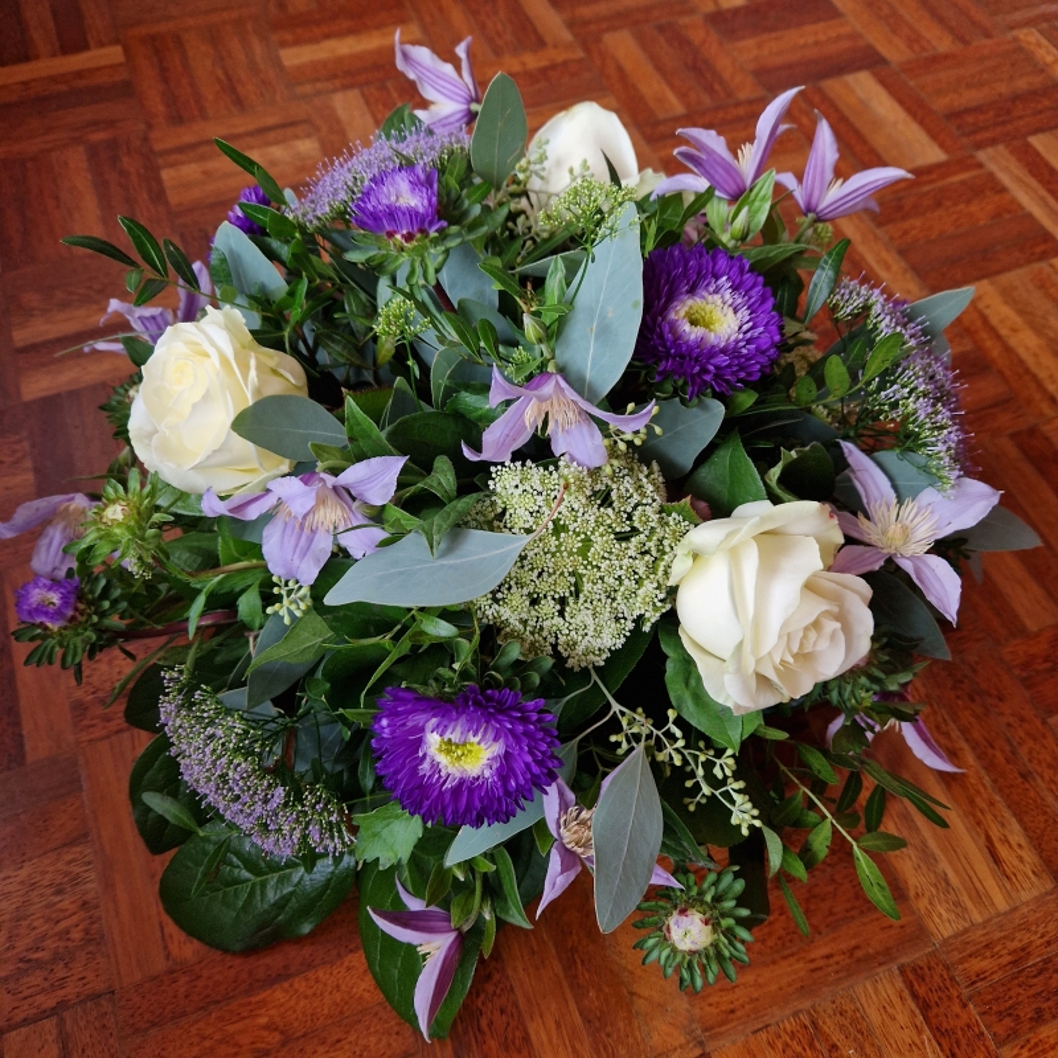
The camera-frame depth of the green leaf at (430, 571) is 0.53 m.
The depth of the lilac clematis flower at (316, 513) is 0.53 m.
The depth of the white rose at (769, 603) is 0.52 m.
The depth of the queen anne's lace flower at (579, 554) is 0.55 m.
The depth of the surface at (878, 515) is 0.57 m.
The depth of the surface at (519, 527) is 0.54 m.
